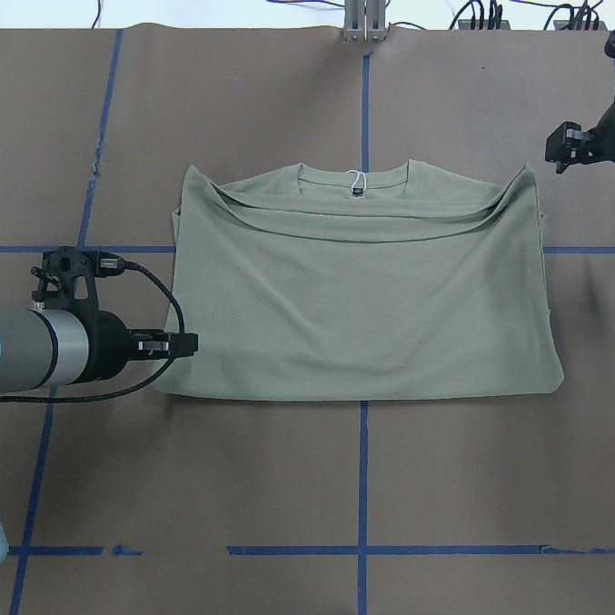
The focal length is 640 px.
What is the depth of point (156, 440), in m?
0.798
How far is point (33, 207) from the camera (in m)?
0.922
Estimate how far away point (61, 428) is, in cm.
80.3
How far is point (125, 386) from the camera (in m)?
0.825
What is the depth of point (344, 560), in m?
0.755
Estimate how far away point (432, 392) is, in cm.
81.7
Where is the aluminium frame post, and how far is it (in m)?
(364, 20), 0.991 m
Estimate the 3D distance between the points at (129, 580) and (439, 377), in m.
0.441
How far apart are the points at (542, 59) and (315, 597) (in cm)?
86.8
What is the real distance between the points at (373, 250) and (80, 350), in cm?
41.8
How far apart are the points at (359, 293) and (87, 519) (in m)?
0.436
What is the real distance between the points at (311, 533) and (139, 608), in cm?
21.1
